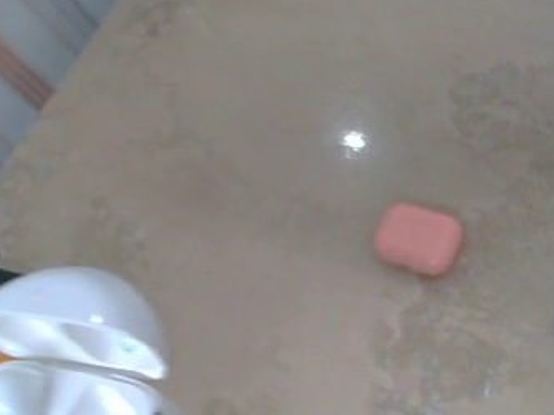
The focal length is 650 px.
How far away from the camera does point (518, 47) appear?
519 millimetres

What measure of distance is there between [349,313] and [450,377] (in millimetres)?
87

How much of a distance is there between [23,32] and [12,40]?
18 mm

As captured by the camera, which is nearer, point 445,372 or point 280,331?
point 445,372

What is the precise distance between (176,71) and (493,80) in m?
0.326

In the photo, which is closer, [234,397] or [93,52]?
[234,397]

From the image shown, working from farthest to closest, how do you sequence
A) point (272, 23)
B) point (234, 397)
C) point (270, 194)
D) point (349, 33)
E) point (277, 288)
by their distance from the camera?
point (272, 23), point (349, 33), point (270, 194), point (277, 288), point (234, 397)

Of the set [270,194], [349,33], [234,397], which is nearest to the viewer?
[234,397]

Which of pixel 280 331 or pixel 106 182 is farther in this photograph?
pixel 106 182

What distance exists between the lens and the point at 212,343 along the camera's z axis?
50.1 cm

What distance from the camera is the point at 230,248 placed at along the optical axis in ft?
1.769

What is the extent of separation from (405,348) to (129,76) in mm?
438

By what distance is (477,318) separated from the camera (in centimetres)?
42.5

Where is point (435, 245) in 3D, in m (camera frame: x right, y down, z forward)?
(0.110, 0.026, 0.443)

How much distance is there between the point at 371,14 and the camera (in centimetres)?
60.6

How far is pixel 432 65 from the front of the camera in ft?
1.790

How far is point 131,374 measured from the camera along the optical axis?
0.446 feet

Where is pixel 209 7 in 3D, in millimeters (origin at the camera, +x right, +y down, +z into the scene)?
(-73, -216, 713)

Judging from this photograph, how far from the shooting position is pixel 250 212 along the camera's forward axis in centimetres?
55.0

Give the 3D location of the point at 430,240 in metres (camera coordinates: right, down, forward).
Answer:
(0.107, 0.023, 0.446)

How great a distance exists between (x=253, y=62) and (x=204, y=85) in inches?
2.18

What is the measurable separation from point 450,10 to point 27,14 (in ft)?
1.619

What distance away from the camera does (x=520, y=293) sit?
42.1cm
